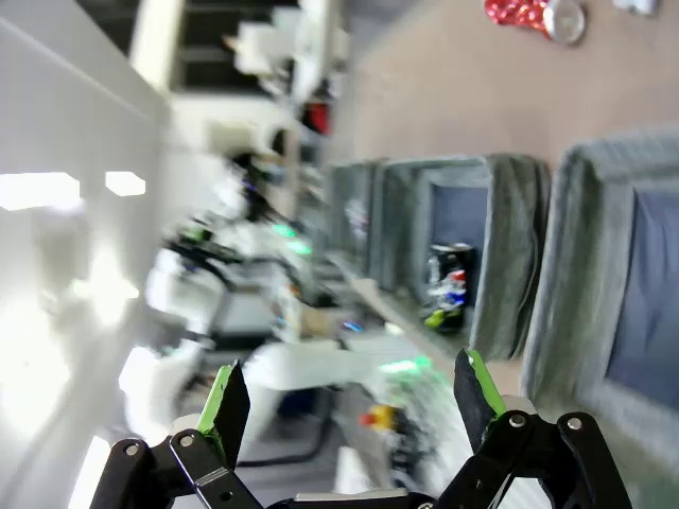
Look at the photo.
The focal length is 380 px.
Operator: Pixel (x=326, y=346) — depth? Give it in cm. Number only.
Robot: 91.0
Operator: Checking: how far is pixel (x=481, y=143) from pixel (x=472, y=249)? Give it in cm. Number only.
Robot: 14.2
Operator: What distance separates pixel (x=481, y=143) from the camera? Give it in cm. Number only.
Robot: 47.3
